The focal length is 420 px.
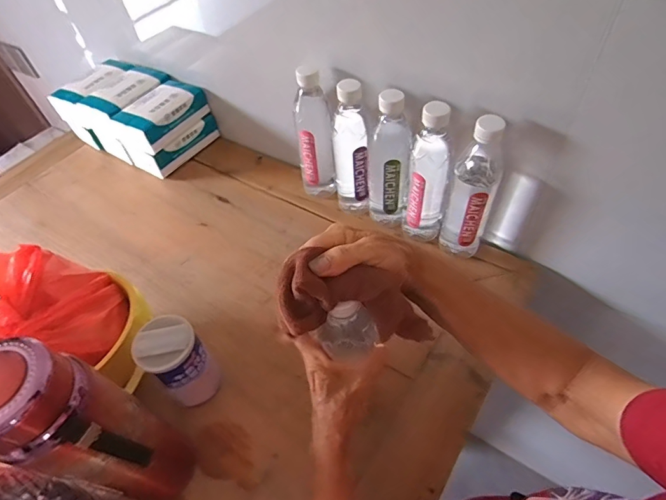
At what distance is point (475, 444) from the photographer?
4.045 feet

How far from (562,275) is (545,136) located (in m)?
0.238

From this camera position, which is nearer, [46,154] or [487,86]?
[487,86]

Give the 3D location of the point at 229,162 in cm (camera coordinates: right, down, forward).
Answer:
(-20.4, -17.1, 81.4)

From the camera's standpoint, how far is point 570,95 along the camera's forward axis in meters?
0.446

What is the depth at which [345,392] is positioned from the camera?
40.1 cm

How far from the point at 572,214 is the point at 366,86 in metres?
0.326

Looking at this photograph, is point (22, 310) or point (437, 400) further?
point (437, 400)

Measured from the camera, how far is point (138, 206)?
29.99 inches

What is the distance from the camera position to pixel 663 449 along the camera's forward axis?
0.881 ft

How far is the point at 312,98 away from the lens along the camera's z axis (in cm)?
61.2

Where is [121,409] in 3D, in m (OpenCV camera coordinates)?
(-0.179, 0.135, 0.351)

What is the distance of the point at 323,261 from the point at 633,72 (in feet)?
1.161

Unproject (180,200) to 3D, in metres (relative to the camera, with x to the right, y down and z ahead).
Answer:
(-0.277, -0.090, 0.755)

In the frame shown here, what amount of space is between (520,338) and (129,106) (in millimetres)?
742

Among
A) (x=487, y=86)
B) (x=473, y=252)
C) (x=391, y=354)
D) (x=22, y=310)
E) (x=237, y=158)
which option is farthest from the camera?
(x=237, y=158)

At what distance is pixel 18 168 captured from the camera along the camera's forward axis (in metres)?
0.866

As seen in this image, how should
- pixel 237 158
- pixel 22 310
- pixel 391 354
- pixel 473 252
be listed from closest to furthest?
pixel 22 310 < pixel 391 354 < pixel 473 252 < pixel 237 158

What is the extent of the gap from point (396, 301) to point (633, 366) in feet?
1.631

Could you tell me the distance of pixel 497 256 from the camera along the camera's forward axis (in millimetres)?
630

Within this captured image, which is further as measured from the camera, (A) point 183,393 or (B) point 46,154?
(B) point 46,154

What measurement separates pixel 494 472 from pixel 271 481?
3.337ft

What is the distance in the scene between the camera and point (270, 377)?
0.556 m
